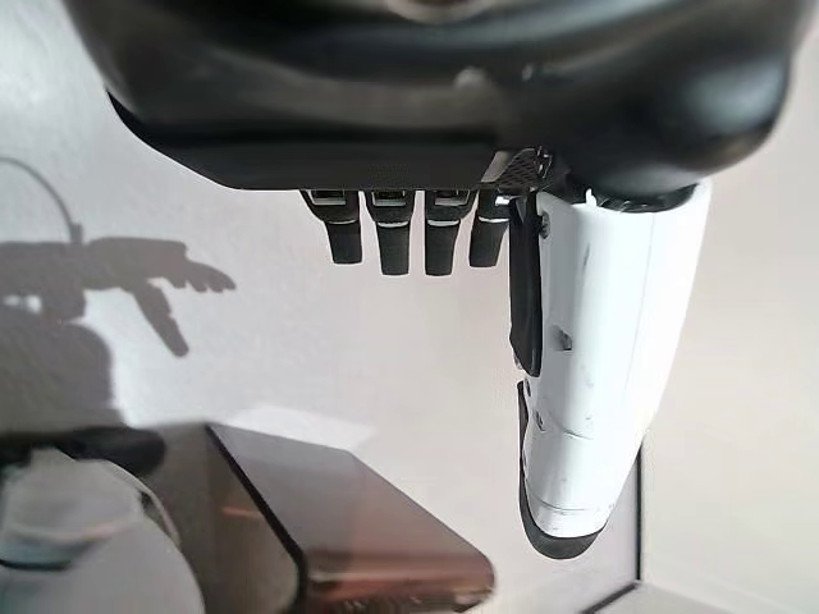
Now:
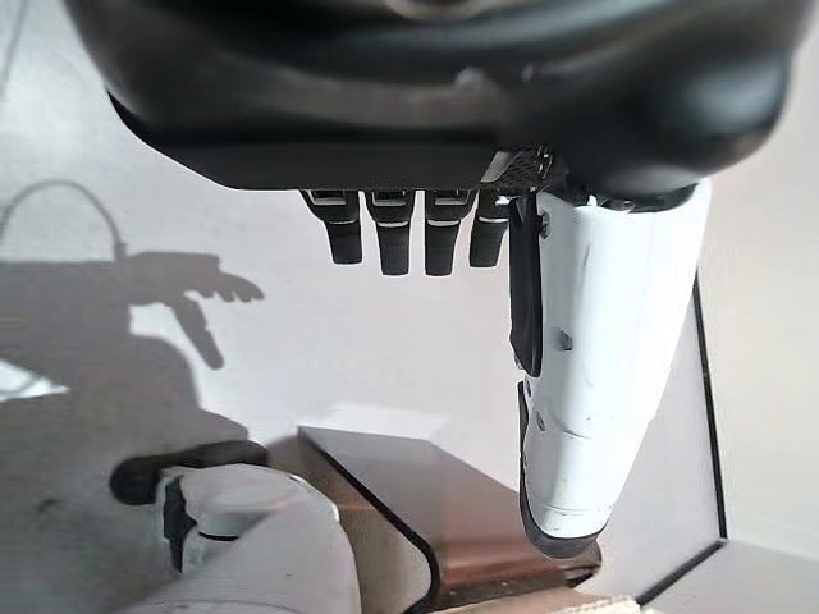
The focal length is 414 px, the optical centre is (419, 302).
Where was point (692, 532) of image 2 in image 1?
[607, 572]
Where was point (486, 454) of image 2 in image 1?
[411, 473]
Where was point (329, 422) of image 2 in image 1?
[244, 422]
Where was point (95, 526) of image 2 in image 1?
out of view
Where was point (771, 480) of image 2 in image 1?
[686, 526]
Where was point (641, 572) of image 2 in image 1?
[554, 607]
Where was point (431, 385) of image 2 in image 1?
[362, 396]
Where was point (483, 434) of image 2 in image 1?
[409, 451]
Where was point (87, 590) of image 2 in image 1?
out of view
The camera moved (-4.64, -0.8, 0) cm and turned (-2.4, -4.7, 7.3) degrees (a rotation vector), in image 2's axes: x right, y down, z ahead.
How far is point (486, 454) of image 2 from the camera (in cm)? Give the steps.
In image 1: (411, 473)
Lens distortion: small
Corrected for the turn = (411, 473) rotated by (2.4, 4.7, -7.3) degrees = (465, 451)
Parallax in x = 465 - 486 = -21 px
Pixels from centre = 465 - 419 = 46 px
Depth = (focal length * move right - pixels from centre * move ahead) / parallax = (414 * (-4.64) - 46 * 0) / (-21) = (-1920.96 - 0) / (-21) = -1920.96 / (-21) = 91.5 cm
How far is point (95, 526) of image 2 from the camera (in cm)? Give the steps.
In image 1: out of view, so can't triangulate
Depth by eye ~ 50.8 cm
